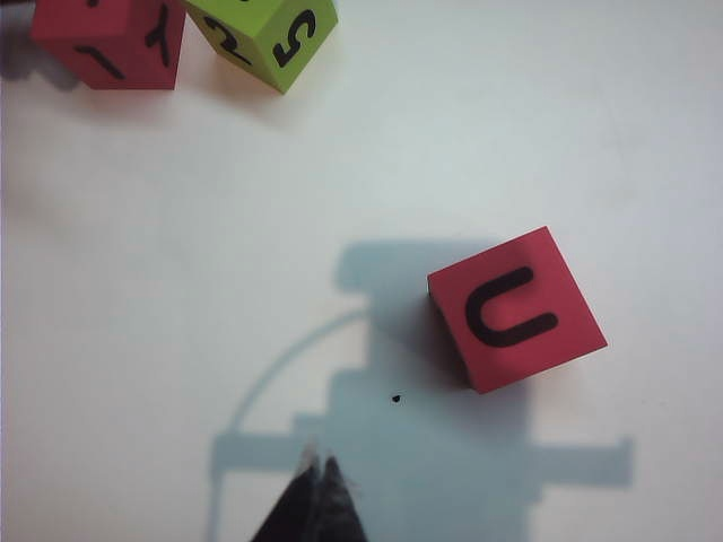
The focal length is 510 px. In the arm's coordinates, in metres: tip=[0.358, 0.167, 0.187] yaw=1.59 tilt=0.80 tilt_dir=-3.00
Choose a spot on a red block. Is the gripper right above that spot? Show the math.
Red block: pixel (511, 302)
Where the gripper would land: (392, 425)
Gap right in the image ≈ 0.050 m
Gap up in the image ≈ 0.049 m
Image right, in the arm's axes = (cos(yaw), sin(yaw)) = (cos(1.59), sin(1.59)) = (-0.019, 1.000)
Image up, in the arm's axes = (-sin(yaw), cos(yaw)) = (-1.000, -0.019)
Move = gap right * image right + gap up * image up = 0.050 * (-0.019, 1.000) + 0.049 * (-1.000, -0.019) = (-0.050, 0.049) m
Target = tip + move = (0.358, 0.167) + (-0.050, 0.049) = (0.308, 0.216) m
Distance to move = sqrt((-0.050)^2 + 0.049^2) = 0.070 m
Lined up (within 0.02 m)? 0.070 >= 0.02, so no
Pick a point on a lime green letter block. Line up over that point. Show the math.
Lime green letter block: pixel (269, 38)
Where the gripper would land: (392, 425)
Gap right in the image ≈ -0.054 m
Gap up in the image ≈ 0.175 m
Image right, in the arm's axes = (cos(yaw), sin(yaw)) = (cos(1.59), sin(1.59)) = (-0.019, 1.000)
Image up, in the arm's axes = (-sin(yaw), cos(yaw)) = (-1.000, -0.019)
Move = gap right * image right + gap up * image up = -0.054 * (-0.019, 1.000) + 0.175 * (-1.000, -0.019) = (-0.174, -0.057) m
Target = tip + move = (0.358, 0.167) + (-0.174, -0.057) = (0.184, 0.110) m
Distance to move = sqrt((-0.174)^2 + (-0.057)^2) = 0.183 m
Already lined up (within 0.02 m)? 0.183 >= 0.02, so no
